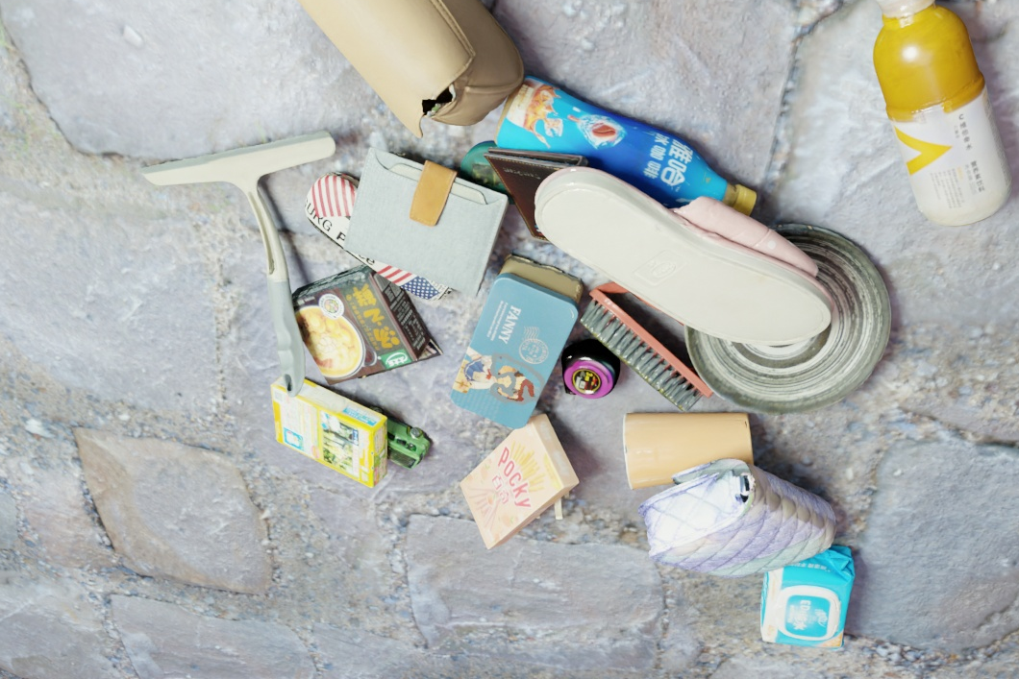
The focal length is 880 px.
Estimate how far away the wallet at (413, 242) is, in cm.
78.0
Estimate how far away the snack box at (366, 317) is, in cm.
90.5
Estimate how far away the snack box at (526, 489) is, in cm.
94.8
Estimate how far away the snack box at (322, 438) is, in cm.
97.8
